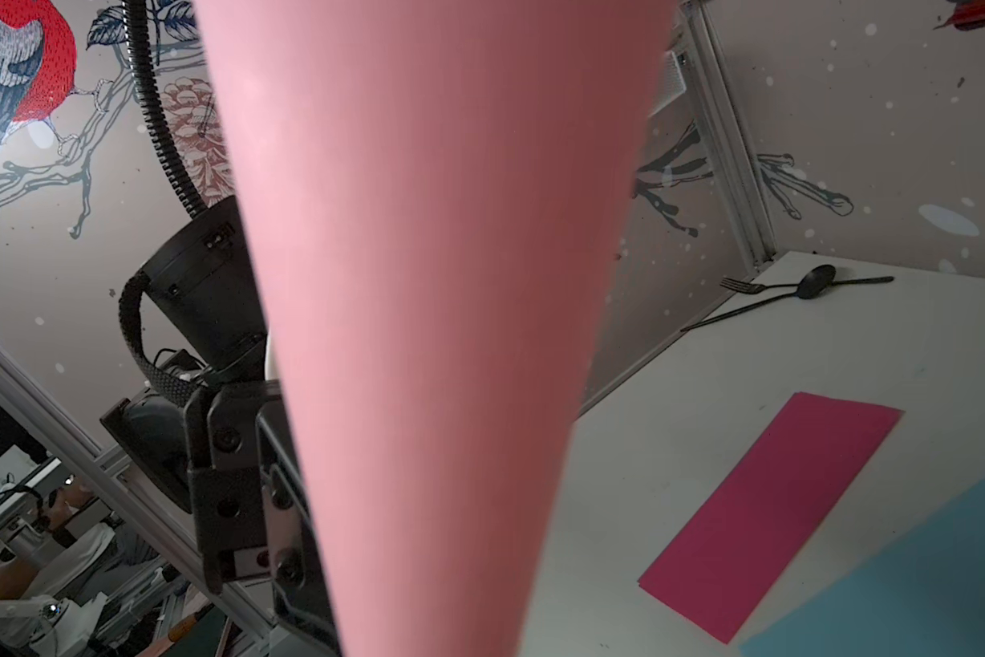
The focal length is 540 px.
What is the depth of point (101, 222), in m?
0.694
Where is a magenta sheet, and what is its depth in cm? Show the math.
Location: (769, 515)
Edge pixels: (681, 615), (849, 400)
Apparent span = √((849 - 681)² + (615 - 400)²) = 273 px
Real span ≈ 29.9 cm
Distance from the camera = focal length · real span / apparent span = 540 · 29.9 / 273 = 59.1 cm
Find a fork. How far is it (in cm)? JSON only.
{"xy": [735, 283], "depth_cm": 85.6}
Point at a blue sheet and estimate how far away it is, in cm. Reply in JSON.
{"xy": [976, 606], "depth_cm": 41.0}
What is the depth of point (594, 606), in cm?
59.1
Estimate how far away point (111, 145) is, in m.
0.676
